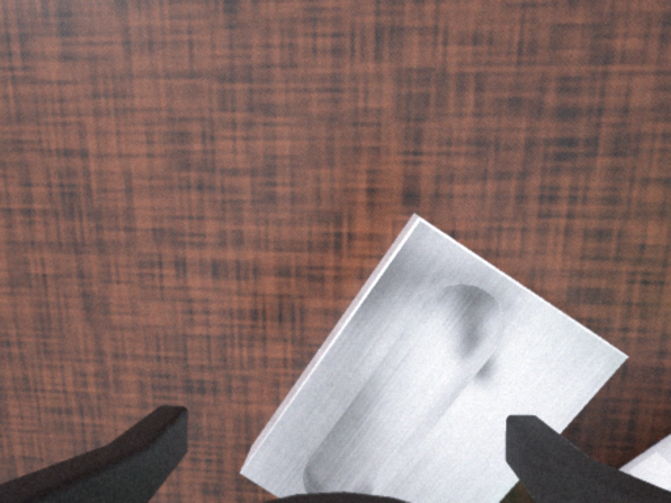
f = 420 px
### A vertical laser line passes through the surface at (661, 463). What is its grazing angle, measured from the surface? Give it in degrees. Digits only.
10

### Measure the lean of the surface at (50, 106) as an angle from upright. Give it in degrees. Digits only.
90

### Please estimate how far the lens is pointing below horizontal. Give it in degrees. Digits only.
79

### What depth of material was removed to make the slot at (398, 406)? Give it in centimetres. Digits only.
0.5

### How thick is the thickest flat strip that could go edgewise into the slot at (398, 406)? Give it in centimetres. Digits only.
2.7

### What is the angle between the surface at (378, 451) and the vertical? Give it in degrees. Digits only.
90

